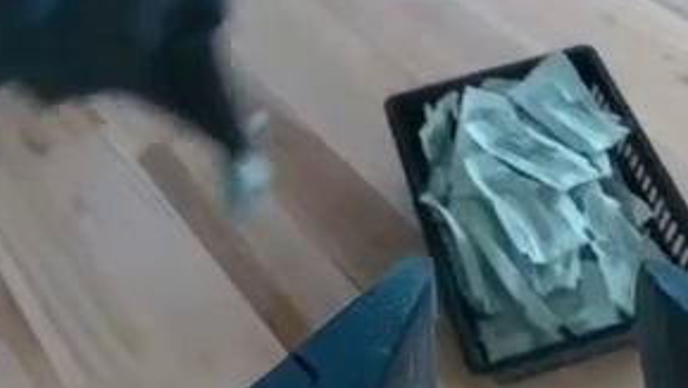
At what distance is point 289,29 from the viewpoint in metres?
0.515

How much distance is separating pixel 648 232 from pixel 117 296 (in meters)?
0.264

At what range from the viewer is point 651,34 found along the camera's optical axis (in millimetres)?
454

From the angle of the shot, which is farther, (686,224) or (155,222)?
(155,222)

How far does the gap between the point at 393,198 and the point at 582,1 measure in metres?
0.191

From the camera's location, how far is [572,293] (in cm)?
31.7

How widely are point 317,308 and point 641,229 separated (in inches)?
6.28

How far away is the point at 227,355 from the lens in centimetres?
38.4

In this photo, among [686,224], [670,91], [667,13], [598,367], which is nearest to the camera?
[686,224]

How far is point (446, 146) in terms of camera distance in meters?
0.369

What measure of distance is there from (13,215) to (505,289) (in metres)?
0.288

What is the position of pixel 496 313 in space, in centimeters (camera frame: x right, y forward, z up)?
(6.5, 32.6, -5.0)

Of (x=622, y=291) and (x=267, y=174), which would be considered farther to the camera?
(x=267, y=174)

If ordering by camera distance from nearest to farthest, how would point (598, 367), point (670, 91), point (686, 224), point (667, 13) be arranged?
point (686, 224) < point (598, 367) < point (670, 91) < point (667, 13)

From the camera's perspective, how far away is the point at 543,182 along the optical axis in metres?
0.334

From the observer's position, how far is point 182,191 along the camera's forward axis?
45.1cm

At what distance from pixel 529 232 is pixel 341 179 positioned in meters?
0.136

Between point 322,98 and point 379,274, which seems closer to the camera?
point 379,274

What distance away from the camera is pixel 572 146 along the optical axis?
348mm

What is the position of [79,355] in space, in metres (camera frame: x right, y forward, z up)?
(-0.124, 0.401, -0.077)

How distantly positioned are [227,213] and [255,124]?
2.50 inches

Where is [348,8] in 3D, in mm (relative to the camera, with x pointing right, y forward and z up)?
(4, 518, 124)

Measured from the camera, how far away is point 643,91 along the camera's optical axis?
0.428 metres
